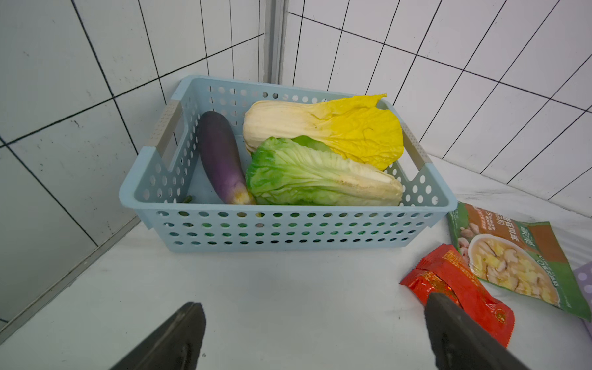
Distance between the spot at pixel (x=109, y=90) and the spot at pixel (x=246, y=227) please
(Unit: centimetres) 17.8 cm.
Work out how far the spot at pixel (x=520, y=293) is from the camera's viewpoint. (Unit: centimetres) 24.0 cm.
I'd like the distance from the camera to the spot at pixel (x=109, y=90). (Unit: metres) 0.210 m.
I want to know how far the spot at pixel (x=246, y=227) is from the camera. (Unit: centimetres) 19.5 cm.
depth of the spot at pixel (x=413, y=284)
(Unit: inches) 9.0 in.
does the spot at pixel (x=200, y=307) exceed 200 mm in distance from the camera No.
